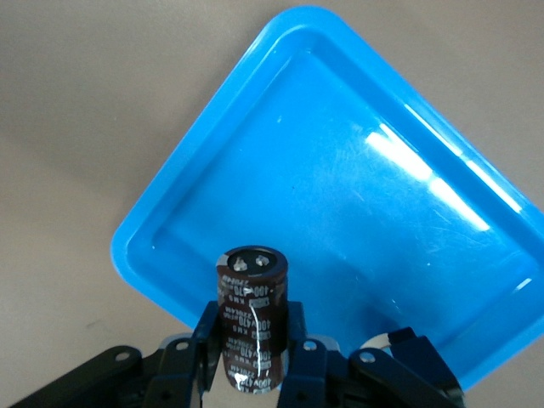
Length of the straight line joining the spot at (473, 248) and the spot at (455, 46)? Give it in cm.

16.6cm

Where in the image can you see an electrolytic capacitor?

(252, 320)

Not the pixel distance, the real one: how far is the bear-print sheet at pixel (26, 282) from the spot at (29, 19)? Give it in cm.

I don't see a bear-print sheet.

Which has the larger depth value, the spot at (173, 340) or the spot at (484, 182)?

the spot at (484, 182)

